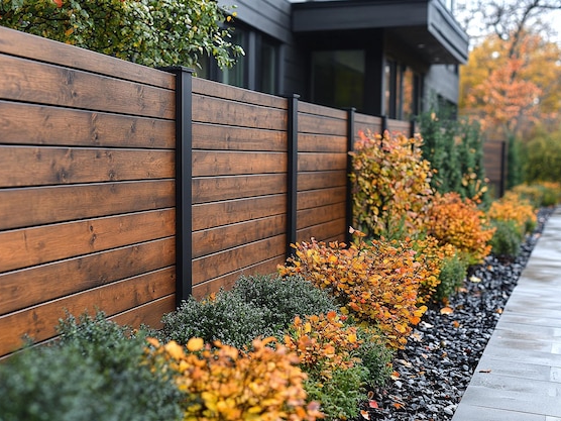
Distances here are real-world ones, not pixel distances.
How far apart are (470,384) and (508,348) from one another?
38.6 inches

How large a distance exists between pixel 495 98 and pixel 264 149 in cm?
2645

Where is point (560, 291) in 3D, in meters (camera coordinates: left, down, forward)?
(-2.97, 0.86, 7.42)

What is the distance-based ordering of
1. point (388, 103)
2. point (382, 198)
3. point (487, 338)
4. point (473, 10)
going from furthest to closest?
point (473, 10)
point (388, 103)
point (382, 198)
point (487, 338)

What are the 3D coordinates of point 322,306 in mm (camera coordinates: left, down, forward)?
(-268, 614, 4474)

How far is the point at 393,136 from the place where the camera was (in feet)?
28.6

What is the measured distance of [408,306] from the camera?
478cm

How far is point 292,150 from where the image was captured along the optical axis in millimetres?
5899

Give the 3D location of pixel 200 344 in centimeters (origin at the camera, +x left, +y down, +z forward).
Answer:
(31, 51, 265)

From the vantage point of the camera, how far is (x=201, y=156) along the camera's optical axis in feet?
14.6

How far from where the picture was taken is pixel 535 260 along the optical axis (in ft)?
31.1

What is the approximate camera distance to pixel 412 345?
5221 millimetres

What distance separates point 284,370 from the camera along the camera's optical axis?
274 cm

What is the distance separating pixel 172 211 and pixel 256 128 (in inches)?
54.9

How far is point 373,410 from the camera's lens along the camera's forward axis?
3.90 metres

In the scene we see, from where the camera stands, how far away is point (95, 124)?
11.1ft

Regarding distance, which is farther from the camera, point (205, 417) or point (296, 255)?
point (296, 255)

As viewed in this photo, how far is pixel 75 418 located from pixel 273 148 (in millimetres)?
3996

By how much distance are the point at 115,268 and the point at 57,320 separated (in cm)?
52

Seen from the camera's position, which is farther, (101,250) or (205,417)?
(101,250)

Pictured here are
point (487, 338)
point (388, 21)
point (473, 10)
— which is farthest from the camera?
point (473, 10)

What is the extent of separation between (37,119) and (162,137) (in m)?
1.13
